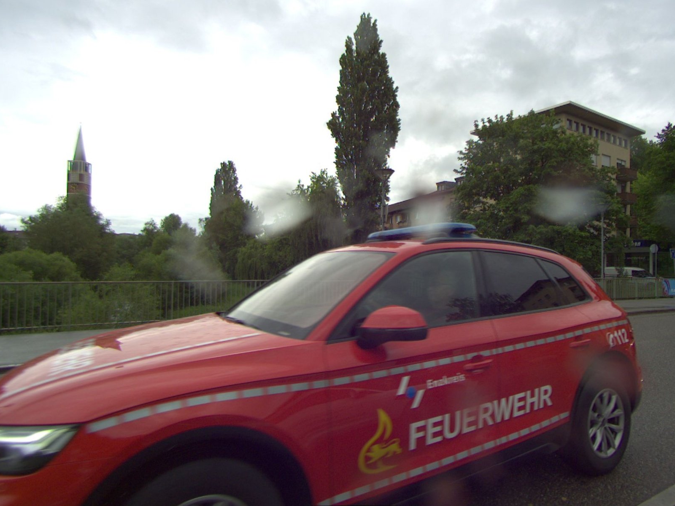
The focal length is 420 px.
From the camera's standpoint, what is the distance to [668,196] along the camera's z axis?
32.0 m

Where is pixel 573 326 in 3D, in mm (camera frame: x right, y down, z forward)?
(1640, 489, 2803)

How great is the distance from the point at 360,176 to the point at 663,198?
31.9 metres

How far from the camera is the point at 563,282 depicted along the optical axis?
2.75 m

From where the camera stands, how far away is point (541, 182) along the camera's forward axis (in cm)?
2977

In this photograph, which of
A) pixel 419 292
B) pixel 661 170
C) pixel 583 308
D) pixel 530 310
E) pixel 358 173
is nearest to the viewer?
pixel 419 292

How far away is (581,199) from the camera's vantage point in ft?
92.4

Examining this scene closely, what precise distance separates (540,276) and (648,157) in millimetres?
39779

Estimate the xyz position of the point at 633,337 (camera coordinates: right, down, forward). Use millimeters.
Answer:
(2332, 642, 3157)

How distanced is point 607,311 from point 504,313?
0.94 metres

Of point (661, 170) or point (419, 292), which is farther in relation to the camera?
point (661, 170)

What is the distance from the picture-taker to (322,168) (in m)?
65.5

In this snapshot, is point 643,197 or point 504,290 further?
point 643,197

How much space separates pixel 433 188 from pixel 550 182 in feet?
113

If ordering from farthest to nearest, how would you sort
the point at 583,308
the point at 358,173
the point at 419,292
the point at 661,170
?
1. the point at 358,173
2. the point at 661,170
3. the point at 583,308
4. the point at 419,292

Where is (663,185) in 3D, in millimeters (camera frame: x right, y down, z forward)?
(27182, -5405, 33330)

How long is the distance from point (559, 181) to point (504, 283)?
30502 mm

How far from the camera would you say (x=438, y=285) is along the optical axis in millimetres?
2437

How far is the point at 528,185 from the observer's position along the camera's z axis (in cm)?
2950

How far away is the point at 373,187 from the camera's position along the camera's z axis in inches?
2145

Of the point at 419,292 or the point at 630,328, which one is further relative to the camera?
the point at 630,328

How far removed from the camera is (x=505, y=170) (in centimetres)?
3385

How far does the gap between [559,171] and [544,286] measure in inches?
1213
